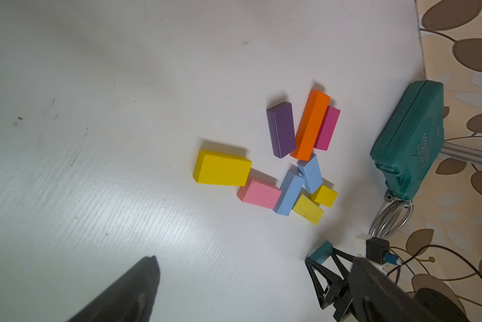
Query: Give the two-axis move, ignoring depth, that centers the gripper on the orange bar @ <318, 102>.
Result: 83 mm to the right and 26 mm up to line up with the orange bar.
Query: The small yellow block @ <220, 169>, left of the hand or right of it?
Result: Left.
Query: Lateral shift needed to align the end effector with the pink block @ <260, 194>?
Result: Roughly 7 mm to the right.
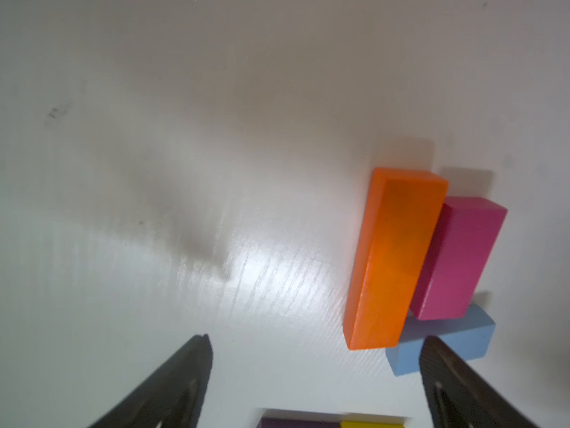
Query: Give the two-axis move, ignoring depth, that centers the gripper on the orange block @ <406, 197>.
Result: 37 mm to the right and 49 mm up to line up with the orange block @ <406, 197>.
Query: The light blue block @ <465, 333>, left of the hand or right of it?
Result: Right.
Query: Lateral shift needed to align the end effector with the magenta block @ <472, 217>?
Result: Roughly 71 mm to the right.
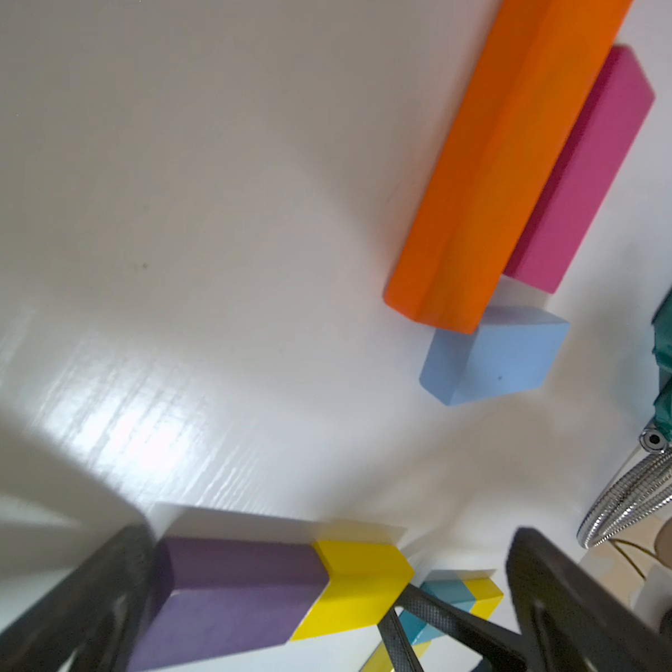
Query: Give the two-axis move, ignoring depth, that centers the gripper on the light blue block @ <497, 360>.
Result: 57 mm to the right and 23 mm up to line up with the light blue block @ <497, 360>.
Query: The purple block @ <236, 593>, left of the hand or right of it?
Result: Left.
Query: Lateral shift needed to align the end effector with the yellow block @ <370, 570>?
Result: Roughly 16 mm to the right.
